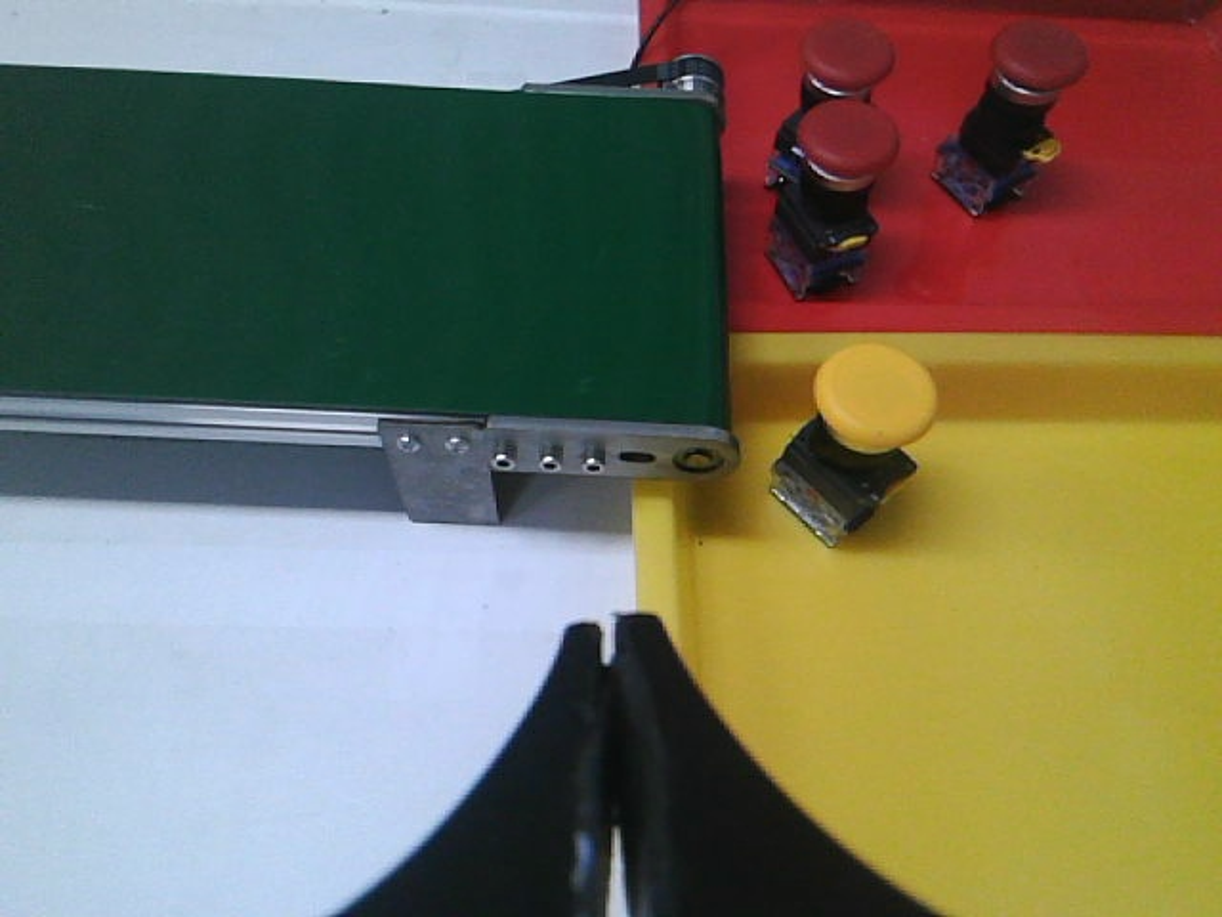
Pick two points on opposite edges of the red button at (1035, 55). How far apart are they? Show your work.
Physical size ≈ 3.6 cm
Edge pixels: (993, 55), (1087, 55)
Size in pixels = 1087 − 993 = 94 px
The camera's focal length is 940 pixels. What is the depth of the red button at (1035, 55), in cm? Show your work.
Depth = focal length × physical size / size in pixels = 940 × 3.6 / 94 = 36.0 cm
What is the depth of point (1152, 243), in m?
0.43
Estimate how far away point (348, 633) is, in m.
0.33
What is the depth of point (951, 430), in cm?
37.2
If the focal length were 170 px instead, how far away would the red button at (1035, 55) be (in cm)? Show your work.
Depth = focal length × physical size / size in pixels = 170 × 3.6 / 94 = 6.5 cm
